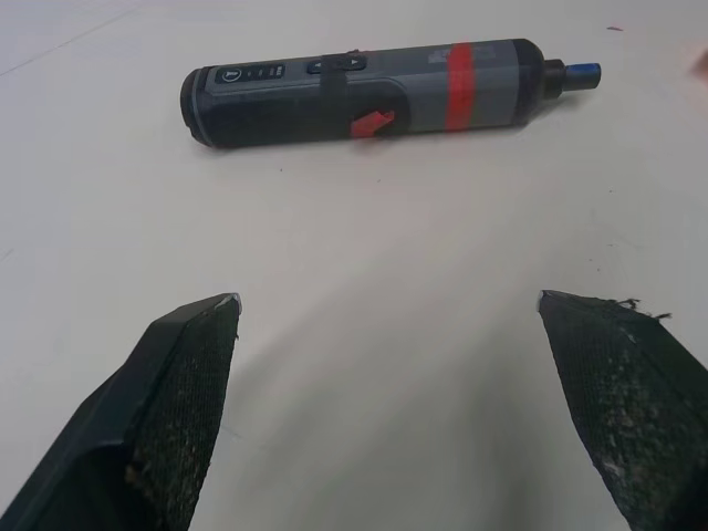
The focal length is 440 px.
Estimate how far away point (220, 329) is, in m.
0.091
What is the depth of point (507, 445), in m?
0.119
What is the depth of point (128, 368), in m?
0.065
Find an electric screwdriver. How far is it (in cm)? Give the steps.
Pixel: (466, 85)
Opposite edges: (182, 107), (600, 76)
Apparent span = √((600 − 182)² + (107 − 76)²) = 419 px
Actual span ≈ 17.9 cm
Distance = focal length × actual span ÷ apparent span = 440 × 17.9 ÷ 419 = 18.8 cm
